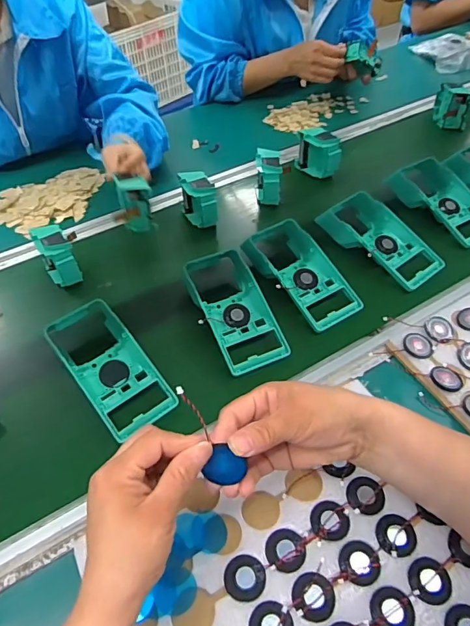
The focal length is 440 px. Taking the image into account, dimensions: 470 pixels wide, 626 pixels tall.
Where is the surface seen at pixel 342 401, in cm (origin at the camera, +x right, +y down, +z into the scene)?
(8.1, 6.7, 33.4)

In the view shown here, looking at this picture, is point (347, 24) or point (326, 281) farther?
point (347, 24)

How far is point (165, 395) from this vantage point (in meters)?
0.517

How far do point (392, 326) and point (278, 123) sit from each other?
0.603 metres

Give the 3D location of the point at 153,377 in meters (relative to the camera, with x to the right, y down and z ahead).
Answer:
(-0.096, 0.075, 0.521)

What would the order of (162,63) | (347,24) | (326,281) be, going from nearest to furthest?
1. (326,281)
2. (347,24)
3. (162,63)

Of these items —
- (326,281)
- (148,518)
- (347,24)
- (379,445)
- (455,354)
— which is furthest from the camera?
(347,24)

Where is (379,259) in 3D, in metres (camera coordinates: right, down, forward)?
(0.209, -0.078, 0.641)

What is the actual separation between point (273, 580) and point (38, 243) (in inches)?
20.00

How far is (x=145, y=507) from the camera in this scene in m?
0.277

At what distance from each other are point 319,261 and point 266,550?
392 mm

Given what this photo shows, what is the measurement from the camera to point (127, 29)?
7.362 feet

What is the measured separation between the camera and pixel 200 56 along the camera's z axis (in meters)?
1.024

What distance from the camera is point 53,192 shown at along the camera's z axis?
2.633 feet

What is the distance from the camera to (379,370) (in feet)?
1.741

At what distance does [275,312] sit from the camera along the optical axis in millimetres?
582

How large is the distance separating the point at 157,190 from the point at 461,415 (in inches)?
27.67

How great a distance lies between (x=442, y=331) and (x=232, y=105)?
2.703 feet

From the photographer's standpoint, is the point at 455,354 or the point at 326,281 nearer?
the point at 455,354

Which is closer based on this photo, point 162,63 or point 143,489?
point 143,489

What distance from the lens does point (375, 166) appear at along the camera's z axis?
3.708 ft

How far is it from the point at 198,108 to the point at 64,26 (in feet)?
1.316

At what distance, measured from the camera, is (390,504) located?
1.334 feet
